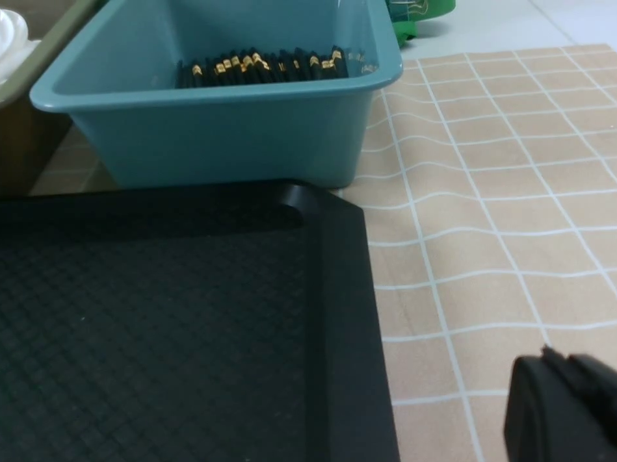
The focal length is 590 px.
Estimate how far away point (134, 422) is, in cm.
27.0
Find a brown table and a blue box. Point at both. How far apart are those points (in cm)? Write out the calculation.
Brown table: pixel (526, 227), depth: about 37.3 cm
Blue box: pixel (220, 130), depth: about 36.7 cm
Gap across the image: about 20.2 cm
Depth gap = 37.3 - 36.7 = 0.6 cm
Straight-line distance = sqrt(gap across the image^2 + depth gap^2) = sqrt(20.2^2 + 0.6^2) = 20.2 cm
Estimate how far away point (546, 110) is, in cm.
50.1
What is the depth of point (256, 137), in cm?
37.4
